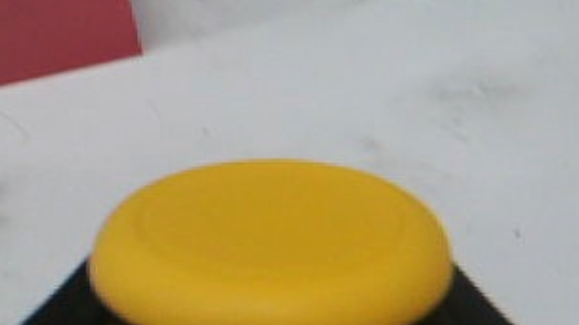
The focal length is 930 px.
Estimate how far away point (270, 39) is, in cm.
34.9
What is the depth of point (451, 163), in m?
0.30
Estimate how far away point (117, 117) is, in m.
0.33
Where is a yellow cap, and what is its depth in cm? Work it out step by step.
Location: (237, 259)
Edge pixels: (90, 259), (450, 259)
Size in pixels = 450 - 90 = 360 px
Physical size ~ 3.9 cm
Depth = focal length * physical size / size in pixels = 930 * 3.9 / 360 = 10.1 cm
